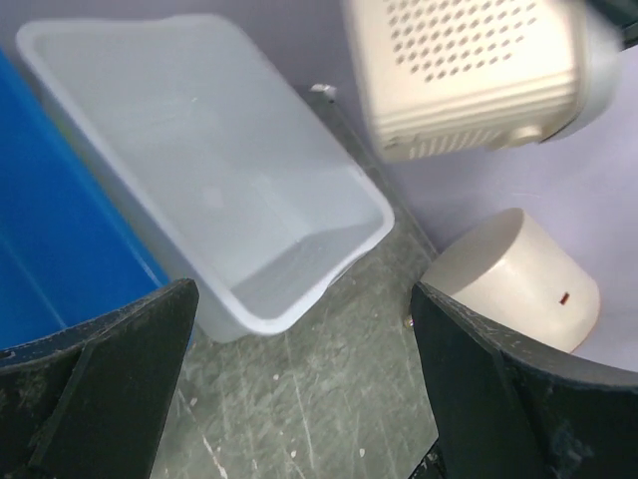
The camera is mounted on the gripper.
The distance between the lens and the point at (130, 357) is 3.6 inches.
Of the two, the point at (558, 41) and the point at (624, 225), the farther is the point at (624, 225).
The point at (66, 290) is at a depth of 14.7 inches.
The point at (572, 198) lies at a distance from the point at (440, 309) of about 28.8 inches.
